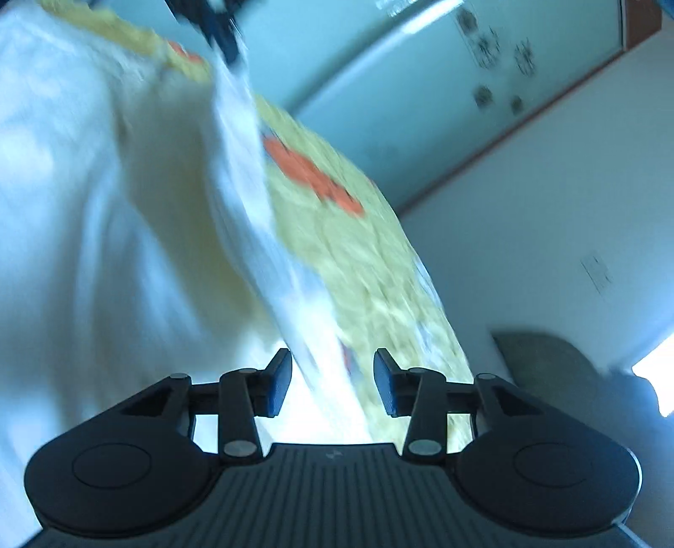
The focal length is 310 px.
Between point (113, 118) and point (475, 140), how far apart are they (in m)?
1.511

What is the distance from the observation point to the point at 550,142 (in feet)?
3.757

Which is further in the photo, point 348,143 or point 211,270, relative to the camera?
point 348,143

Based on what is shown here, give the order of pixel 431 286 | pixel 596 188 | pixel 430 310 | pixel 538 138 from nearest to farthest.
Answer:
pixel 430 310 → pixel 431 286 → pixel 596 188 → pixel 538 138

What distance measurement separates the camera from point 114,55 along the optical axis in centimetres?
19.7

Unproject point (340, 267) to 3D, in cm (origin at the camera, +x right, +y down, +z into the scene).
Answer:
(1.0, -1.5, 37.6)

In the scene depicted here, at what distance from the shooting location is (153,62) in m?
0.227

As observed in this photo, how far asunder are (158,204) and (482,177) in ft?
4.981

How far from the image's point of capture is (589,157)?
1.020m

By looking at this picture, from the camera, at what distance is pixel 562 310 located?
3.461ft

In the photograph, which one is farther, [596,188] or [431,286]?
[596,188]

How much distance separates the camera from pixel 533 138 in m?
1.200

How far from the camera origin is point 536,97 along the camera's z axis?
1102 mm

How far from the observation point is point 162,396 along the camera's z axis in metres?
0.077

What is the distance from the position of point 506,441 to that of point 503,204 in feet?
4.904

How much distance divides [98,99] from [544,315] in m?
1.445

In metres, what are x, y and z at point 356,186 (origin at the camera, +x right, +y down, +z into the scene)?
(0.048, -0.187, 0.611)

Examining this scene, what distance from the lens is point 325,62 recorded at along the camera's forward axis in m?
0.806

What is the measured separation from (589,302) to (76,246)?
1.481m

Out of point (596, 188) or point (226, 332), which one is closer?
point (226, 332)

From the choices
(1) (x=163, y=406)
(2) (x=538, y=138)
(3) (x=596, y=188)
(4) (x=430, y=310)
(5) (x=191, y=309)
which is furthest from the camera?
(2) (x=538, y=138)

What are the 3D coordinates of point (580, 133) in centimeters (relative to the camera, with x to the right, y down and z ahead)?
(119.9, -71.3, 104.4)

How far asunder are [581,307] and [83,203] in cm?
146.7
